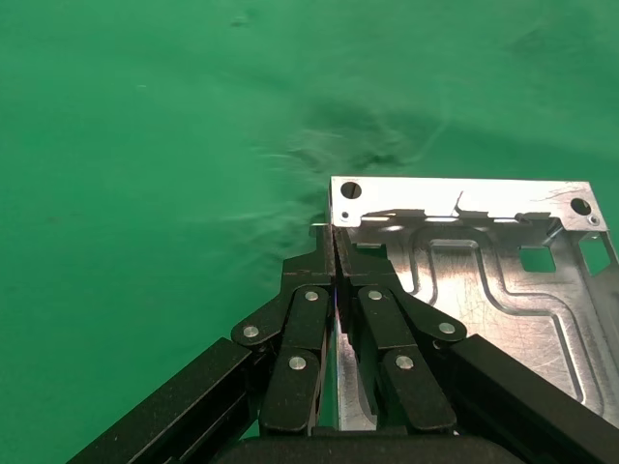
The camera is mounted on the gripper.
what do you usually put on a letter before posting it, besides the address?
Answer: A postage stamp
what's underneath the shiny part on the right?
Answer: A green surface
Can you tell me whether the grooved plate at (x=498, y=301) or the spot at pixel (x=537, y=386) is closer to the camera?
Answer: Of the grooved plate at (x=498, y=301) and the spot at pixel (x=537, y=386), the one in front from the camera's view is the spot at pixel (x=537, y=386).
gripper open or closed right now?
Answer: The gripper is closed or very nearly closed, with its fingertips close together.
Is the spot at pixel (x=131, y=294) set back farther from the camera than the spot at pixel (x=535, y=152)? Return a boolean.
Answer: false
The spot at pixel (x=457, y=212) or the spot at pixel (x=593, y=86), farther from camera?
Answer: Comparing the spot at pixel (x=457, y=212) with the spot at pixel (x=593, y=86), the object at greater depth is the spot at pixel (x=593, y=86).
Distance from camera to the spot at pixel (x=399, y=63): does it exceed 10 cm? Return a boolean.
Answer: true
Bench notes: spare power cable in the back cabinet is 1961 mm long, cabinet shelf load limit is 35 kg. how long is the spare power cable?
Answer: 1961 mm
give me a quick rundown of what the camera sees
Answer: A black two-finger gripper reaches in from the bottom of the view, with its tips at the left edge of a silver sheet-metal part. The part has stamped grooves, cutouts and round holes, and it sits on a green surface with some wrinkles.
